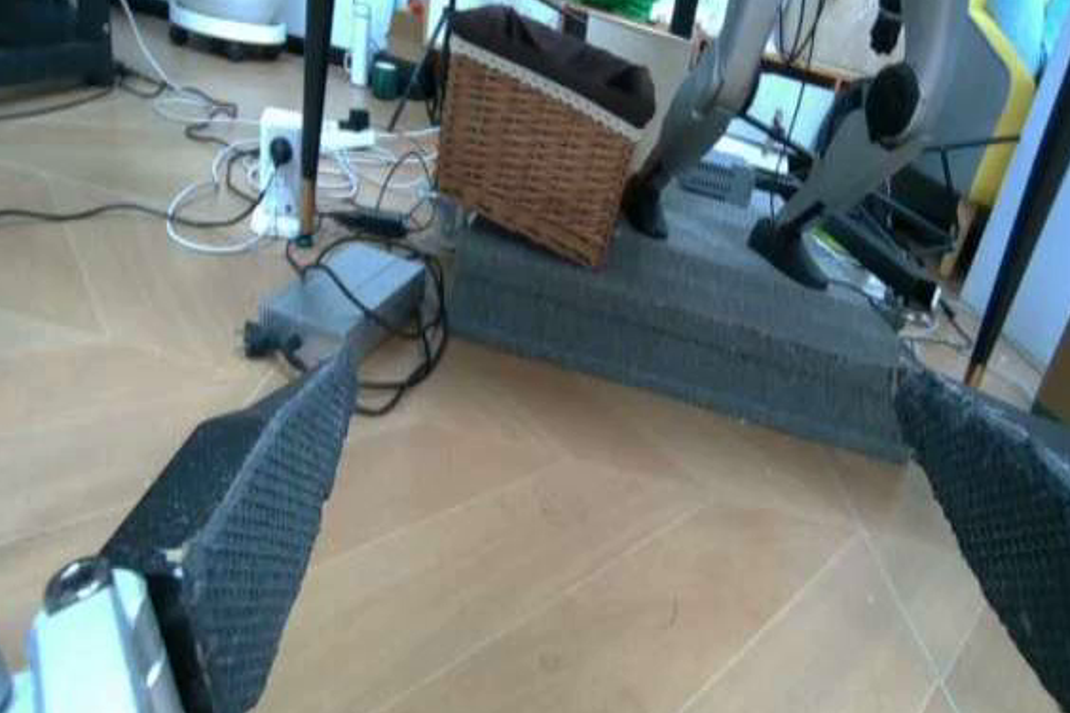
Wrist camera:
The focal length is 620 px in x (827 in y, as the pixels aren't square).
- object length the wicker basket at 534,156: 286 millimetres.
